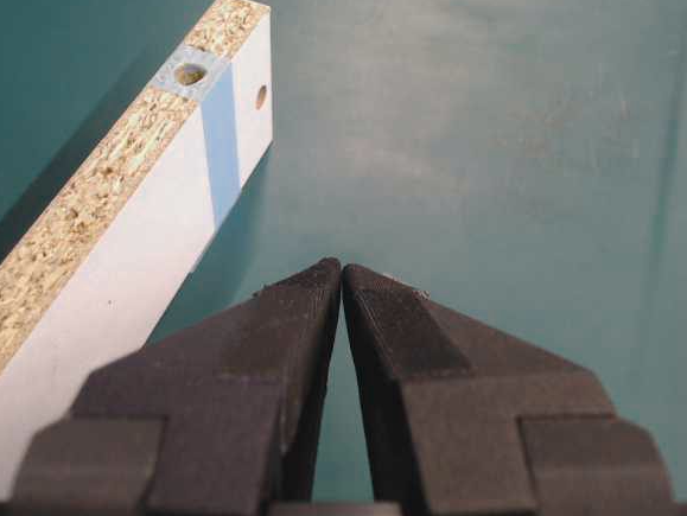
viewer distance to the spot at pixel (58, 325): 153 millimeters
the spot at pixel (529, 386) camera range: 82 millimeters
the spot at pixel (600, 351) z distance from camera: 211 millimeters
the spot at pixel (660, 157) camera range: 253 millimeters
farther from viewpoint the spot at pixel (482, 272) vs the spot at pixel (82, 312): the spot at pixel (482, 272)
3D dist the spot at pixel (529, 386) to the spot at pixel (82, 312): 110 millimeters
